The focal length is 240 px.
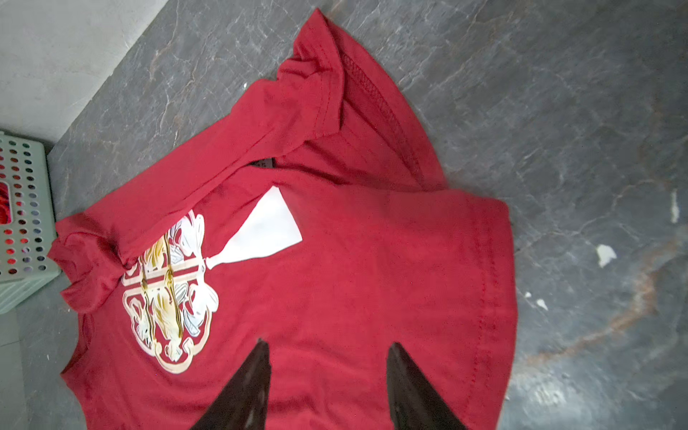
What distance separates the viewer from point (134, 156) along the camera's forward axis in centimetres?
32.0

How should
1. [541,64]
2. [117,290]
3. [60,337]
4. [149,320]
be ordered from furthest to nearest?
[60,337]
[117,290]
[149,320]
[541,64]

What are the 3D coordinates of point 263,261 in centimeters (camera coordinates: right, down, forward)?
(-6.1, 3.9, 22.3)

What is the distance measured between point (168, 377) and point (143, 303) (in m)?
0.089

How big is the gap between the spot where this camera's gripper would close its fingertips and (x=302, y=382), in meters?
0.138

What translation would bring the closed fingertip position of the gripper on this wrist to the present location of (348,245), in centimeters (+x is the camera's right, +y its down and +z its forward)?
(1.5, -2.8, 9.2)

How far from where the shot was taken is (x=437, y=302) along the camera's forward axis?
0.160m

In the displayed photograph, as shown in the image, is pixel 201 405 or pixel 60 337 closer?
pixel 201 405

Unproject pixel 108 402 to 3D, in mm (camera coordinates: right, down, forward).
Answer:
(-316, 252, 345)

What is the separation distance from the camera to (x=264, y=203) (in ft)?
0.723

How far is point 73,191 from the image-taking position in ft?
1.295

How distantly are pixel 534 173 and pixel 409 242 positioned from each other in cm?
8.0

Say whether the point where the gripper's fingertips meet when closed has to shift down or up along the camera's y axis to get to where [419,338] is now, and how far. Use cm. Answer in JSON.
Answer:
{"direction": "down", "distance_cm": 2.8}

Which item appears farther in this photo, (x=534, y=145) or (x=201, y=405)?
(x=201, y=405)

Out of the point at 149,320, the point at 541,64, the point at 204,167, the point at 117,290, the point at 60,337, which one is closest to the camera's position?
the point at 541,64

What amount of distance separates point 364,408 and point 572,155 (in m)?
0.203

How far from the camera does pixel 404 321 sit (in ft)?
0.553

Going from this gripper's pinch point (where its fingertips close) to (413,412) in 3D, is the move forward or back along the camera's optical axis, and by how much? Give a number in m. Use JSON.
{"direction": "back", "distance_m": 0.030}

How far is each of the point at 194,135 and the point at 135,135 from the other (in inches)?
4.55

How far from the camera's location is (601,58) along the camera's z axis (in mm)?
127

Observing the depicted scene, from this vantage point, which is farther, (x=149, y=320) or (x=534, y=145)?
(x=149, y=320)

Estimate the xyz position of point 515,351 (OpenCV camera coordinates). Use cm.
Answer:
(11.1, 7.6, 14.3)

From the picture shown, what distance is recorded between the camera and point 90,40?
12.90 inches

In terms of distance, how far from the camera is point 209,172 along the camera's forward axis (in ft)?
0.796

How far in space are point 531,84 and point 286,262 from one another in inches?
8.02

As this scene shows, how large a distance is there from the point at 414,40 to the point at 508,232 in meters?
0.135

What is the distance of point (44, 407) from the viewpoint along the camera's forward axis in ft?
1.475
